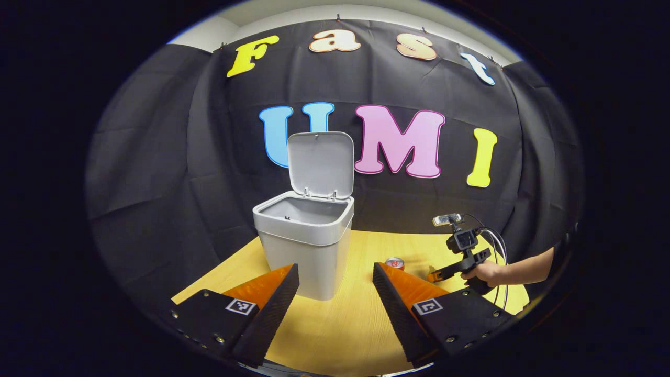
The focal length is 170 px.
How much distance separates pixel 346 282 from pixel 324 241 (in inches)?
11.54

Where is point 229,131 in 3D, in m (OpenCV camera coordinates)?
(-0.550, -0.369, 0.682)

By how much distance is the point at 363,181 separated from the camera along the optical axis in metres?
0.683

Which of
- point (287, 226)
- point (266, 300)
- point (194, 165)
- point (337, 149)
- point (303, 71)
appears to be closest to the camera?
point (266, 300)

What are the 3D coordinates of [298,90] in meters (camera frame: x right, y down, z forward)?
(-0.160, -0.498, 0.568)

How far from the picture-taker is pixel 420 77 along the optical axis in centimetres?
45.5

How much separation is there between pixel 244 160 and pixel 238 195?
23.0 centimetres

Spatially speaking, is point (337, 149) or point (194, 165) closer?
point (337, 149)

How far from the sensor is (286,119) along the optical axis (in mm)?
618

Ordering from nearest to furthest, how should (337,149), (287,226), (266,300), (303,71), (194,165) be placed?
1. (266,300)
2. (287,226)
3. (337,149)
4. (303,71)
5. (194,165)

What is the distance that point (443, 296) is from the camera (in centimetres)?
6.5

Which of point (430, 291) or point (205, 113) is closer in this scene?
point (430, 291)

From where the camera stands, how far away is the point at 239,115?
25.25 inches

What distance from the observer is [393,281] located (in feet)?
0.343

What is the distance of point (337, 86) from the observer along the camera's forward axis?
542 millimetres

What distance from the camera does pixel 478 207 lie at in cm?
60.6

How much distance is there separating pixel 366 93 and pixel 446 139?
14.93 inches

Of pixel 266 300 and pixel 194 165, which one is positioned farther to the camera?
pixel 194 165

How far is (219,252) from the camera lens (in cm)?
82.1

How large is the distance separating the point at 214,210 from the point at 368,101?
981 millimetres

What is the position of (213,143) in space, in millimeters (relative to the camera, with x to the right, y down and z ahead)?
(-635, -296, 660)

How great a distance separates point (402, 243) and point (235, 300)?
2.416 ft

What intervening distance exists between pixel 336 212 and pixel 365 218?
0.313m
